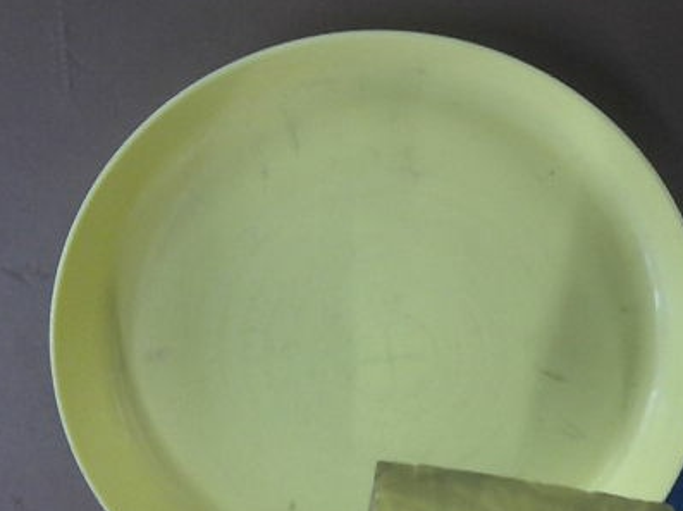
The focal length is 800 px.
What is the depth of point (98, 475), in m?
0.232
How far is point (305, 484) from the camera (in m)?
0.255
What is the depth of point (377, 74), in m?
0.211
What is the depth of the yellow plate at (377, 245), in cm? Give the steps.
True size ≈ 18.0 cm
Opposite edges: (71, 442), (664, 188)
Size in pixels = sqrt((664 - 71)^2 + (442 - 188)^2) = 645 px
Distance from the camera = focal length * true size / size in pixels = 800 * 18.0 / 645 = 22.3 cm
